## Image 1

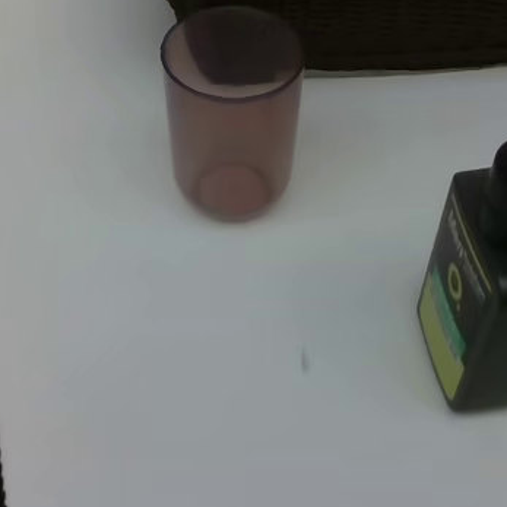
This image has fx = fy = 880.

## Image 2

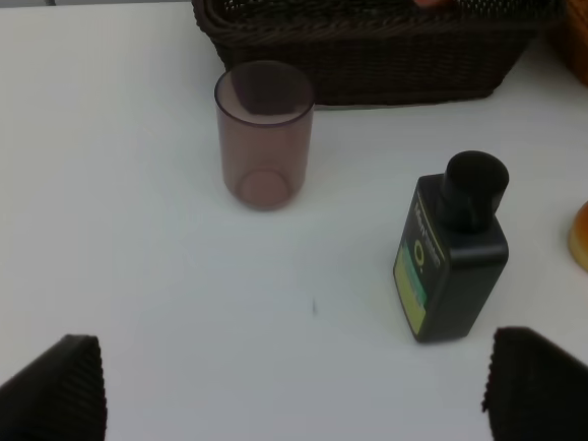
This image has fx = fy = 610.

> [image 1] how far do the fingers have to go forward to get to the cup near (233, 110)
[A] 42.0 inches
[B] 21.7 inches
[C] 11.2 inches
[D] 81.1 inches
[C]
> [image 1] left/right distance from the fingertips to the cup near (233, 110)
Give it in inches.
0.4 inches left.
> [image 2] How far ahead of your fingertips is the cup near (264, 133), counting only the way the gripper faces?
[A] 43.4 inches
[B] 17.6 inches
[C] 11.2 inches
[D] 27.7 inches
[C]
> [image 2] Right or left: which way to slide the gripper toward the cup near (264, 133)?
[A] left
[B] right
[A]
